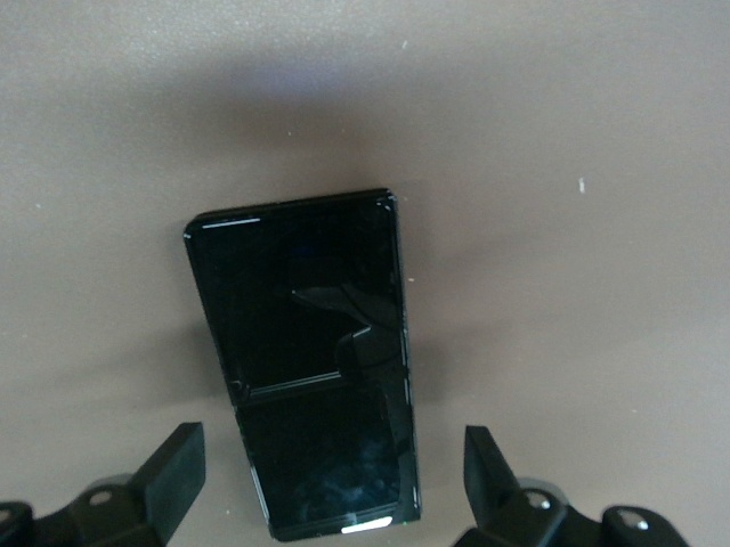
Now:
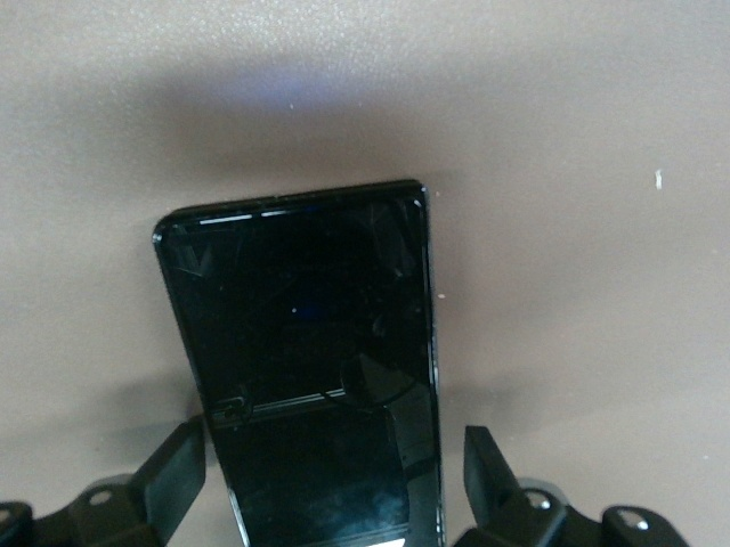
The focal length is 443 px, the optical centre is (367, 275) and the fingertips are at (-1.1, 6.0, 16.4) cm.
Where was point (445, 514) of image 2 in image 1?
[419, 479]
